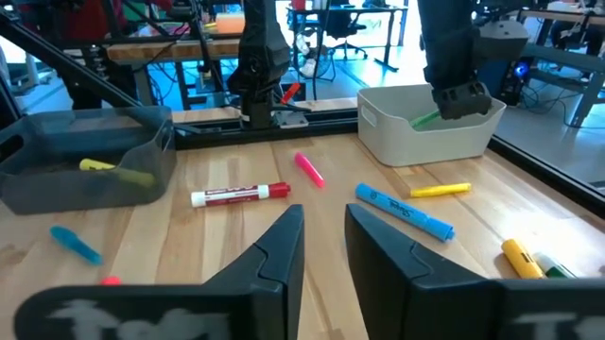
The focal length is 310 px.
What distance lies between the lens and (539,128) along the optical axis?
256.2 cm

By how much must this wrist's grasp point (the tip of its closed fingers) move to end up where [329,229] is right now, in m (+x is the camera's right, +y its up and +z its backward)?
(0.022, -0.050, -0.235)

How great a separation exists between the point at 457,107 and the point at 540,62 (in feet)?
11.700

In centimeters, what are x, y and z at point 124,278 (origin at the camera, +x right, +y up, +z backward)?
(-16.5, -10.4, -28.7)

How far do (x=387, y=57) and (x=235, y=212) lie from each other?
4.444 metres

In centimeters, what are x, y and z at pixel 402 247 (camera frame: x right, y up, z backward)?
(2.4, -1.9, -7.3)

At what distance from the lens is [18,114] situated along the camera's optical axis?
433mm

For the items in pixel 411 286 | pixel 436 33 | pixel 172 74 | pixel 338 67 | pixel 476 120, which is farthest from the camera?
pixel 338 67

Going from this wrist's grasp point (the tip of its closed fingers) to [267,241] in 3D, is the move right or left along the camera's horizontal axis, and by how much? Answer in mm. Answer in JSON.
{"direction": "left", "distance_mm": 19}

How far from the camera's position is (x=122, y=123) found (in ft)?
1.499

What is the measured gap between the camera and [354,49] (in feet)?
14.742

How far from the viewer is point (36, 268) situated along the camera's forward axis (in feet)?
0.975

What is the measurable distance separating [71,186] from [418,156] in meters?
0.449

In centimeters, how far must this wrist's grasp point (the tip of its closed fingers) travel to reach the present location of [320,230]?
23.9

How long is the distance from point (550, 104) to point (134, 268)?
151.51 inches

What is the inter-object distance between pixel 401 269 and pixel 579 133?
3298 millimetres

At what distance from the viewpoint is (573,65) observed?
2.617 metres

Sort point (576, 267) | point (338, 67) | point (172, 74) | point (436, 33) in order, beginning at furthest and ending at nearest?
point (338, 67)
point (172, 74)
point (436, 33)
point (576, 267)

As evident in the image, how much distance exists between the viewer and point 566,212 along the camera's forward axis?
1.192 ft

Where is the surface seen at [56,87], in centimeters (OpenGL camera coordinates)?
(-242.6, 79.5, -303.2)

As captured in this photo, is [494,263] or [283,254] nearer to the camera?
[283,254]

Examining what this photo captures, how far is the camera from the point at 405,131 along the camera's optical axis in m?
0.420

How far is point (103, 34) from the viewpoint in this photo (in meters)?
1.422

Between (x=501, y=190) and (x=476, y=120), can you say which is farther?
(x=476, y=120)

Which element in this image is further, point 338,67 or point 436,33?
point 338,67

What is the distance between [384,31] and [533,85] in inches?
82.58

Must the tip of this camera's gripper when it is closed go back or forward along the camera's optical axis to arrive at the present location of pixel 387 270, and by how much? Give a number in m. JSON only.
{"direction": "back", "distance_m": 0.039}
